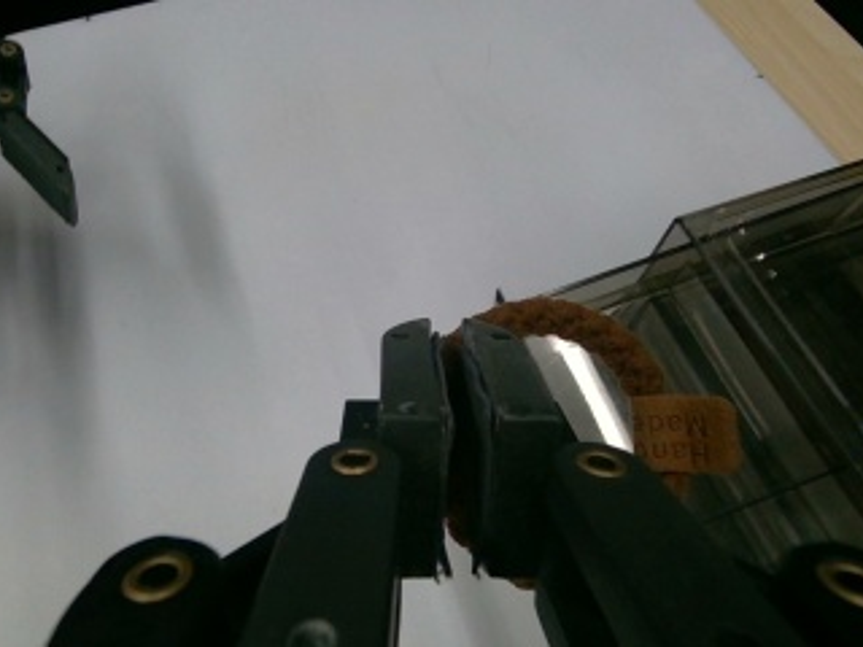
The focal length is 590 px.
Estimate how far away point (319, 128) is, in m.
0.343
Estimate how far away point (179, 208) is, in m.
0.321
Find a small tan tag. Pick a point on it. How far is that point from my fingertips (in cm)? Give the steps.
Where the fingertips would meet: pixel (430, 368), depth ≈ 11.2 cm
Small tan tag: pixel (686, 424), depth ≈ 8.4 cm
Forward = object depth − fingertip depth = 8.4 − 11.2 = -2.8 cm
Right of the fingertips ≈ 3.5 cm
Down from the fingertips ≈ 0.6 cm
Total distance = √(forward² + right² + down²) = √((-2.8)² + 3.5² + 0.6²) = 4.5 cm
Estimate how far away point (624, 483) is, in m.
0.066
